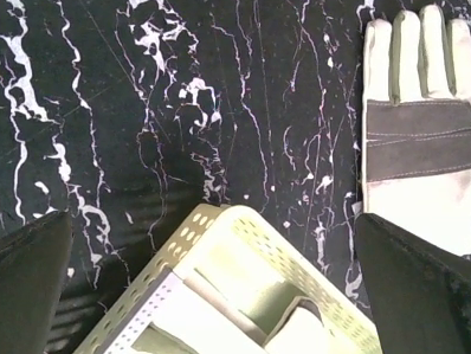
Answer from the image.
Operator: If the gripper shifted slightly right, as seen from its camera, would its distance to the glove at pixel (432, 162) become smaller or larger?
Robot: Smaller
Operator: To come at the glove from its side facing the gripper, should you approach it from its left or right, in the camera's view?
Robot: Left
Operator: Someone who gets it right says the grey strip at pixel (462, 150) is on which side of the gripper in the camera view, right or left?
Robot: Right
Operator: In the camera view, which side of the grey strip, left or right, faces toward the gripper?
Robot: Left
